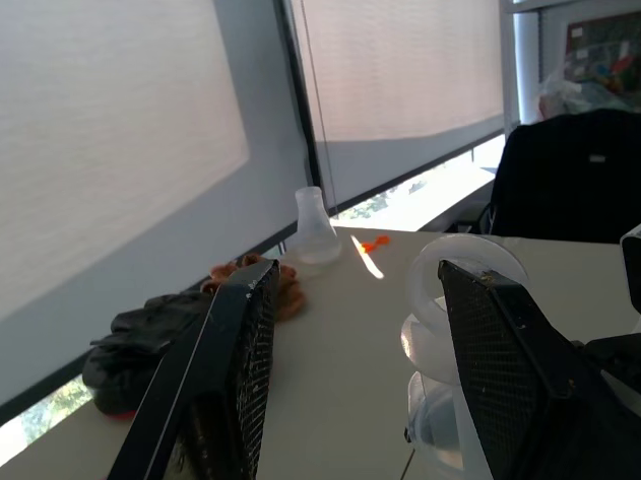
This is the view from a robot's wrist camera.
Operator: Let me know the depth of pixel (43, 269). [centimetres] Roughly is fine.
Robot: 65
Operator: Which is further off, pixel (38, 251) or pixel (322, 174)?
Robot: pixel (322, 174)
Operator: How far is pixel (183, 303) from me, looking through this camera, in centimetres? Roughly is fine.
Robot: 54
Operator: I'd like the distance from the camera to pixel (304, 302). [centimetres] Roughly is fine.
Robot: 62
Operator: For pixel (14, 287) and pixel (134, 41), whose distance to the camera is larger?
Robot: pixel (134, 41)
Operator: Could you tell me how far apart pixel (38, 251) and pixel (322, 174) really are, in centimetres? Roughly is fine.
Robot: 74
